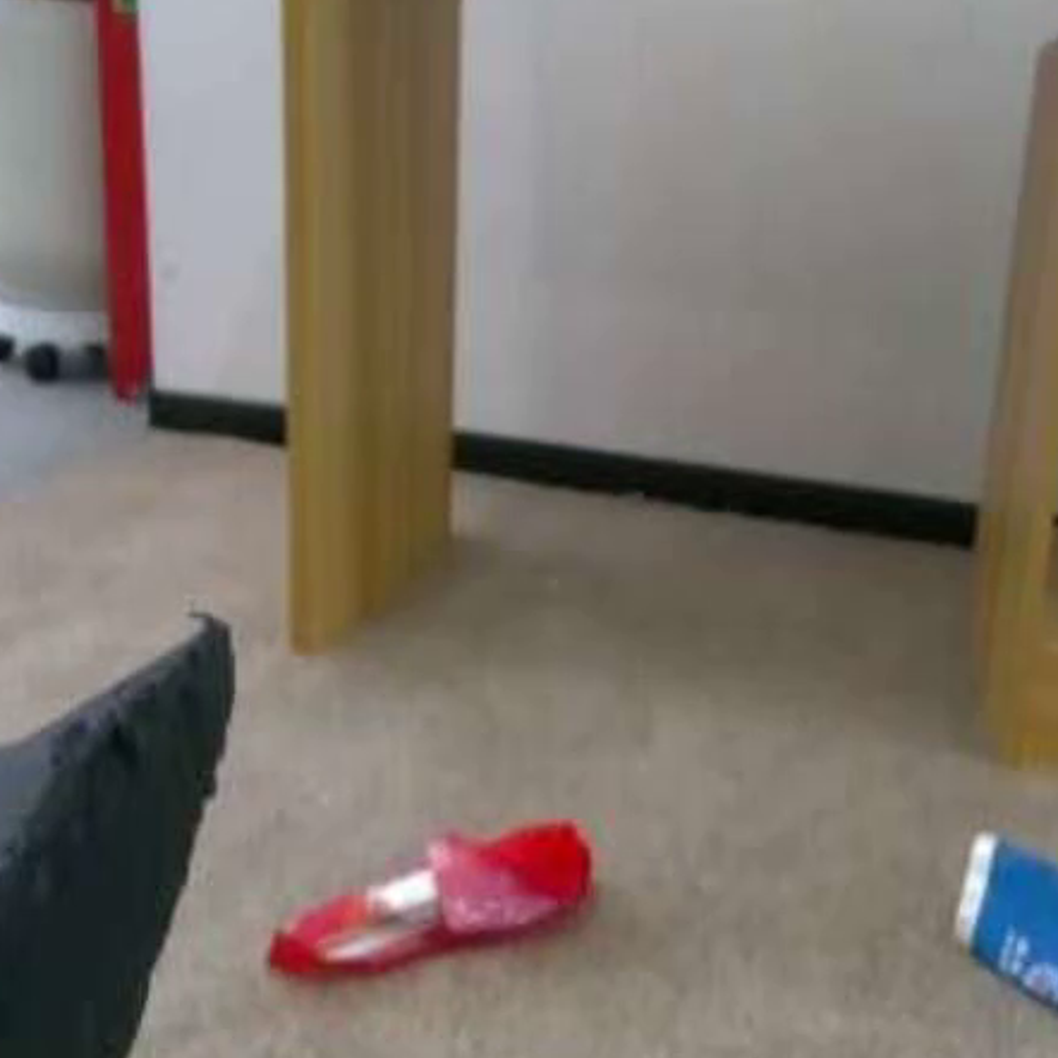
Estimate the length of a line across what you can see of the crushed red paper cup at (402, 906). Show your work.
True size ≈ 21.3 cm
Edges: (274, 939), (590, 858)
Size in the image = sqrt((590 - 274)^2 + (939 - 858)^2) = 326 px
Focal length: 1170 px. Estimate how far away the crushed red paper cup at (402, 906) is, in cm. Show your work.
Depth = focal length * true size / size in the image = 1170 * 21.3 / 326 = 76.4 cm
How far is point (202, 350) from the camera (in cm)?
181.3
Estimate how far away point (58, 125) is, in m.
1.990
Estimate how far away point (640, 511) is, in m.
1.677
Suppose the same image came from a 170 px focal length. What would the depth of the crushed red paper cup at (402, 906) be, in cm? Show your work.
Depth = focal length * true size / size in the image = 170 * 21.3 / 326 = 11.1 cm
